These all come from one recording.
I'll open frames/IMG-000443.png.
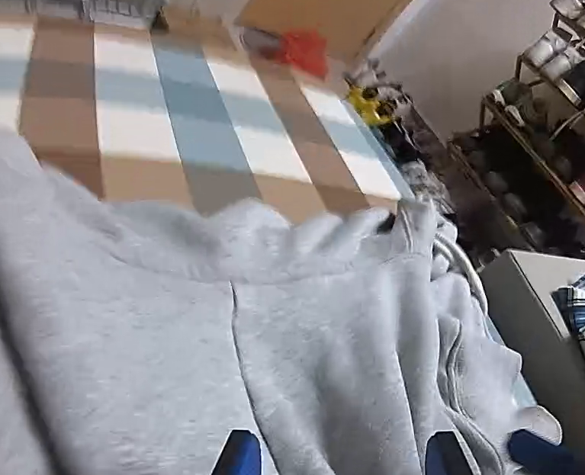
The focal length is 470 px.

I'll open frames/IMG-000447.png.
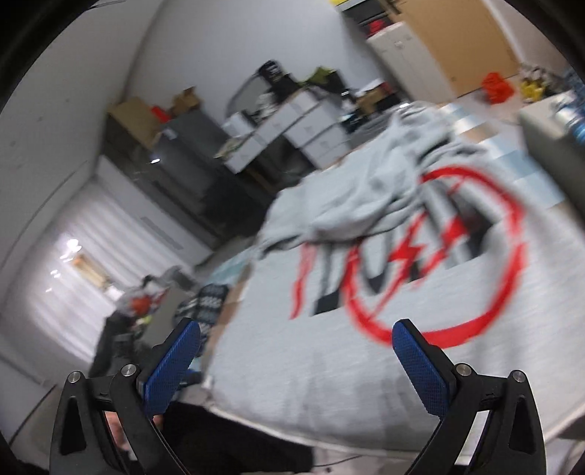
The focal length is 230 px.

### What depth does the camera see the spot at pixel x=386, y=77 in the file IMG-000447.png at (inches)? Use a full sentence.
The camera is separated from the spot at pixel x=386, y=77 in the file IMG-000447.png by 51.6 in.

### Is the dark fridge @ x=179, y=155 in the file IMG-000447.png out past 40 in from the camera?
yes

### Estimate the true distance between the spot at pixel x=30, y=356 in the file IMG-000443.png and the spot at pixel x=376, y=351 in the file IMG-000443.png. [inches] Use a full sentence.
The distance of the spot at pixel x=30, y=356 in the file IMG-000443.png from the spot at pixel x=376, y=351 in the file IMG-000443.png is about 6.5 in.

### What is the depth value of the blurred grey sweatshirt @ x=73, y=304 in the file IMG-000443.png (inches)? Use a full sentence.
The image puts the blurred grey sweatshirt @ x=73, y=304 in the file IMG-000443.png at a depth of 6.3 in.

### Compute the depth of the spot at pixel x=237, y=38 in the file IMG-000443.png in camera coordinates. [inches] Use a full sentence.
From the lens, the spot at pixel x=237, y=38 in the file IMG-000443.png is about 65.6 in away.

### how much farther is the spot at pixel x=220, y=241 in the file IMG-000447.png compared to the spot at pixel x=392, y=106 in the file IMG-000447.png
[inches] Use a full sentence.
Relative to the camera, the spot at pixel x=220, y=241 in the file IMG-000447.png is deeper than the spot at pixel x=392, y=106 in the file IMG-000447.png by 68.8 in.

